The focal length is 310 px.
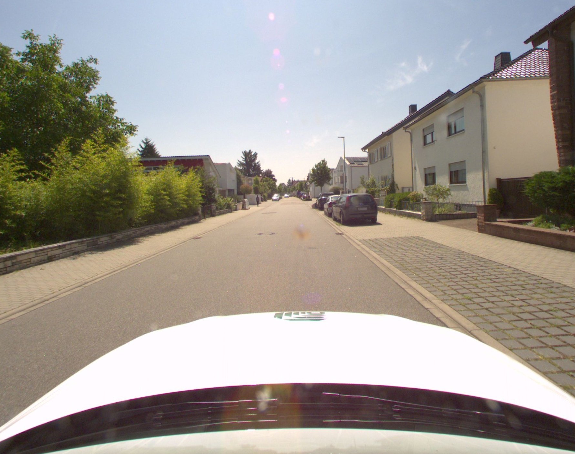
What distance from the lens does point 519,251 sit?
730 centimetres

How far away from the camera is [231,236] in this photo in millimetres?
13082

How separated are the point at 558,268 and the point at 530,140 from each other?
37.6ft

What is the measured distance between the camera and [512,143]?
45.9ft

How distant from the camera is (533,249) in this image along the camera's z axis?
24.3 ft

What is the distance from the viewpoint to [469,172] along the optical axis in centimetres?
1591

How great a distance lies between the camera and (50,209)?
428 inches

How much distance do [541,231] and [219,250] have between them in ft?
27.7

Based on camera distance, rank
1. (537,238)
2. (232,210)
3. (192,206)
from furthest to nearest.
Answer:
1. (232,210)
2. (192,206)
3. (537,238)

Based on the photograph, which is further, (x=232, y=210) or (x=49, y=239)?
(x=232, y=210)

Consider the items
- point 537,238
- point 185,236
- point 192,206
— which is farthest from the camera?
point 192,206

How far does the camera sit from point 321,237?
11589 millimetres

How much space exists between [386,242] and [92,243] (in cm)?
927

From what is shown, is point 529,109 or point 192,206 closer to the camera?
point 529,109

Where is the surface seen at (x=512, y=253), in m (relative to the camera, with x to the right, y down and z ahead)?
(5.09, 0.58, 7.09)

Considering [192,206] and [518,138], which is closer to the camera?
[518,138]

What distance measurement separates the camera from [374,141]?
3421 centimetres

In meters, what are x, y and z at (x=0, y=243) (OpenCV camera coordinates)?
(-8.48, 0.45, 9.64)

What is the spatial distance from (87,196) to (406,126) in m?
25.4

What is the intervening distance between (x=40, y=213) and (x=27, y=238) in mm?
933

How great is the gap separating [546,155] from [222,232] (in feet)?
50.6

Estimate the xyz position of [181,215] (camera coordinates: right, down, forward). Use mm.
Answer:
(-6238, -733, 18746)

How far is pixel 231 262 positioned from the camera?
24.7 feet
